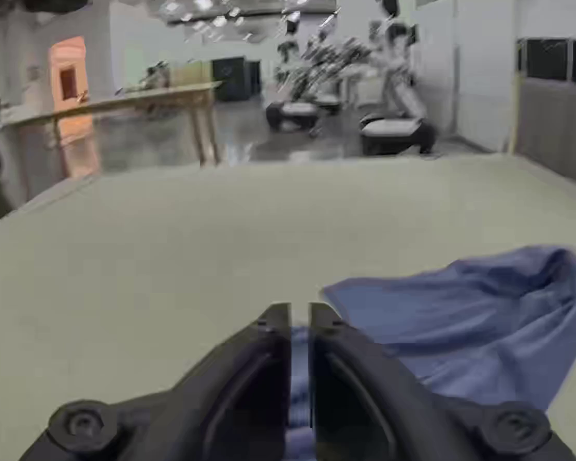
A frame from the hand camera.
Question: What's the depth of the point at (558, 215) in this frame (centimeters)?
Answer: Around 54.6 centimeters.

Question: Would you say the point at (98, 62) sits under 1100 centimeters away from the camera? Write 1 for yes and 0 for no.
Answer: 1

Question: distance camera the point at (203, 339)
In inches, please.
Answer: Depth: 14.5 inches.

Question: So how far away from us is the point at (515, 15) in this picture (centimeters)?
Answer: I'd estimate 155.5 centimeters.

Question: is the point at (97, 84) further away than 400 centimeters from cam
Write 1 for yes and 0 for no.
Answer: 1

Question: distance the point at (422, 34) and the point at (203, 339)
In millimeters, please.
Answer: They're about 4374 millimeters apart.

